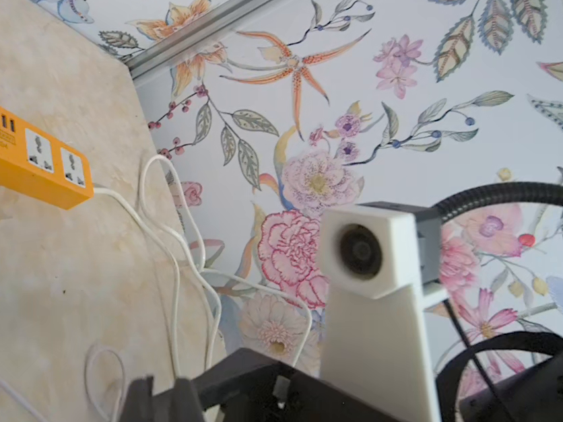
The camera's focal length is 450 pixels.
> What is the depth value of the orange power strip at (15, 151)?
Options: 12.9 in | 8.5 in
12.9 in
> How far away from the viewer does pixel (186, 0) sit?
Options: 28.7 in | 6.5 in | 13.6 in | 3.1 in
28.7 in
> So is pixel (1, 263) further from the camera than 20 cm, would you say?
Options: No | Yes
Yes
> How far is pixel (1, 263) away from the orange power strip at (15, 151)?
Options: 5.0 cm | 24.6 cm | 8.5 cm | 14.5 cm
8.5 cm
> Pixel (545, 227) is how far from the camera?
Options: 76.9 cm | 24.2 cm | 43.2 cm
76.9 cm
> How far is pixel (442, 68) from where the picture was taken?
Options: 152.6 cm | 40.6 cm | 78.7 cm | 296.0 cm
78.7 cm
